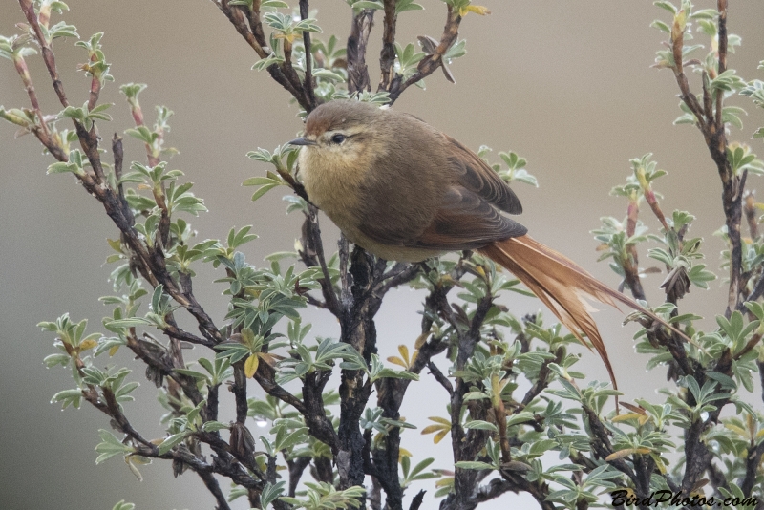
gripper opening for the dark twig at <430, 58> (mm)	5
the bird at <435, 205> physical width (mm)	46
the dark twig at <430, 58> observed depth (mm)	381
